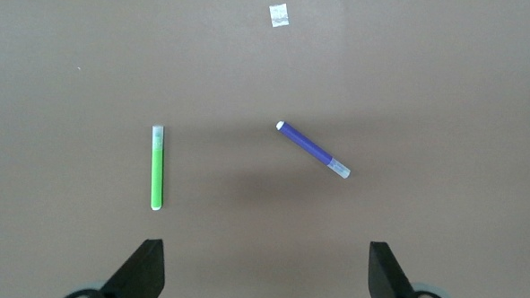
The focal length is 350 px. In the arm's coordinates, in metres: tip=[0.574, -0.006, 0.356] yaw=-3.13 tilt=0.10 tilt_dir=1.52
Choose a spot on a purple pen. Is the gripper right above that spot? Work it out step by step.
Purple pen: pixel (283, 127)
Spot straight below the gripper: (284, 113)
Error right in the image: about -0.001 m
Error up in the image: about -0.019 m
Image right, in the arm's axes = (cos(yaw), sin(yaw)) = (cos(-3.13), sin(-3.13)) = (-1.000, -0.012)
Image up, in the arm's axes = (-sin(yaw), cos(yaw)) = (0.012, -1.000)
Move = error right * image right + error up * image up = -0.001 * (-1.000, -0.012) + (-0.019) * (0.012, -1.000) = (0.001, 0.019) m
Goal = tip + move = (0.574, -0.006) + (0.001, 0.019) = (0.575, 0.013) m
Length of the move = sqrt(0.001^2 + 0.019^2) = 0.019 m
Lined up (within 0.02 m)? 0.019 < 0.02, so yes
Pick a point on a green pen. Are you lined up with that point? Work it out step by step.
Green pen: pixel (156, 129)
Spot straight below the gripper: (284, 113)
Error right in the image: about -0.192 m
Error up in the image: about -0.021 m
Image right, in the arm's axes = (cos(yaw), sin(yaw)) = (cos(-3.13), sin(-3.13)) = (-1.000, -0.012)
Image up, in the arm's axes = (-sin(yaw), cos(yaw)) = (0.012, -1.000)
Move = error right * image right + error up * image up = -0.192 * (-1.000, -0.012) + (-0.021) * (0.012, -1.000) = (0.192, 0.023) m
Goal = tip + move = (0.574, -0.006) + (0.192, 0.023) = (0.766, 0.017) m
Length of the move = sqrt(0.192^2 + 0.023^2) = 0.193 m
Lined up (within 0.02 m)? 0.193 >= 0.02, so no
